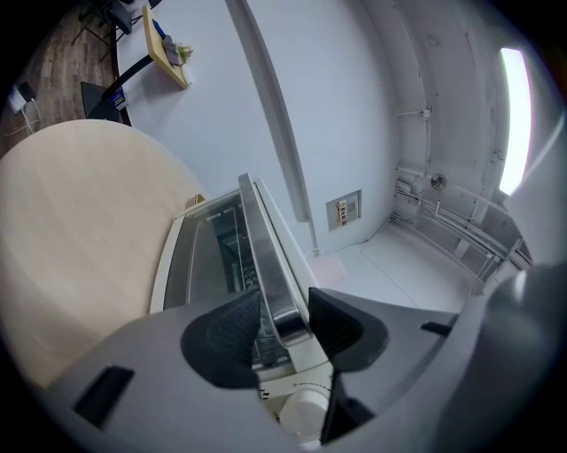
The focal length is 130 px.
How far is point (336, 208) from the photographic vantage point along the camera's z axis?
1542 mm

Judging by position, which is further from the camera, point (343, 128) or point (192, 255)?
point (343, 128)

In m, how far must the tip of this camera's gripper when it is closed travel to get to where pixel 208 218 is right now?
0.281

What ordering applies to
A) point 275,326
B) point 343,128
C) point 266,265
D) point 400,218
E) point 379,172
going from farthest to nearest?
point 400,218, point 379,172, point 343,128, point 266,265, point 275,326

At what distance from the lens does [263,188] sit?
27.0 centimetres

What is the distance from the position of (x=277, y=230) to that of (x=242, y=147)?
3.886ft

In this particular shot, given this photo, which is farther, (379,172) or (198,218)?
(379,172)

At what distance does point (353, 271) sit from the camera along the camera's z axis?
5.325 ft

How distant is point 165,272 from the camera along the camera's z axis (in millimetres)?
176

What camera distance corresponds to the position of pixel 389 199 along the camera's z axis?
175.6cm

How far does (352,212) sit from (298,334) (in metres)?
1.839

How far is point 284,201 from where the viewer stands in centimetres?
143.9

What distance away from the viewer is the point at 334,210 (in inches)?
60.93

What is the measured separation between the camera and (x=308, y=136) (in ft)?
3.446

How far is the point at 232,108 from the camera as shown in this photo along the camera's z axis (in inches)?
34.21

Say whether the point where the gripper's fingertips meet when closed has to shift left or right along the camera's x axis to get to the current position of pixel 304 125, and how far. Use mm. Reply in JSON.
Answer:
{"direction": "right", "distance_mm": 163}

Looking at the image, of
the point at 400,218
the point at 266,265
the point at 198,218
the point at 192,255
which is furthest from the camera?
the point at 400,218

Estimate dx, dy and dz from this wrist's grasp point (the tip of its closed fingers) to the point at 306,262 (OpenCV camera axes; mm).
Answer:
(16, -12, 35)

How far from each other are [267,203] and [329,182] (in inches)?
50.14

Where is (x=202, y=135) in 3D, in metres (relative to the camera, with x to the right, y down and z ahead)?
(-0.702, -0.773, 0.910)

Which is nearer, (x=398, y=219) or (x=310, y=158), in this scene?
(x=310, y=158)

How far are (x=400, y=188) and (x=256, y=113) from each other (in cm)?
216.3

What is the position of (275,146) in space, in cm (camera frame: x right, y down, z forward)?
(-8.8, -74.3, 113.7)

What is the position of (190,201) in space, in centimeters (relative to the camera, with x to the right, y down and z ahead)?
(-32.5, -8.4, 40.0)

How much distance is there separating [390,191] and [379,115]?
3.591 feet

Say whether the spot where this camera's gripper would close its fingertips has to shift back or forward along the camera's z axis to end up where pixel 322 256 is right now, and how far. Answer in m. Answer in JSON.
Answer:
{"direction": "forward", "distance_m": 0.209}

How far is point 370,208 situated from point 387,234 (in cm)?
63.7
